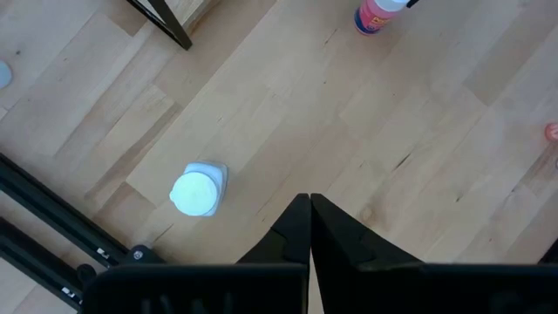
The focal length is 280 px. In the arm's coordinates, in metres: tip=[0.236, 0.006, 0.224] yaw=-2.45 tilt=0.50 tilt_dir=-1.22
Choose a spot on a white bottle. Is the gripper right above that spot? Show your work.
White bottle: pixel (199, 190)
Where the gripper would land: (256, 198)
Offset right in the picture ≈ -0.058 m
Offset up in the picture ≈ 0.009 m
Picture right, in the arm's axes = (cos(yaw), sin(yaw)) = (cos(-2.45), sin(-2.45)) = (-0.770, -0.638)
Picture up, in the arm's axes = (-sin(yaw), cos(yaw)) = (0.638, -0.770)
Move = offset right · picture right + offset up · picture up = -0.058 · (-0.770, -0.638) + 0.009 · (0.638, -0.770) = (0.050, 0.030) m
Goal = tip + move = (0.236, 0.006) + (0.050, 0.030) = (0.286, 0.036) m
Distance to move = √(0.050² + 0.030²) = 0.058 m
Lined up (within 0.02 m)? 0.058 ≥ 0.02, so no
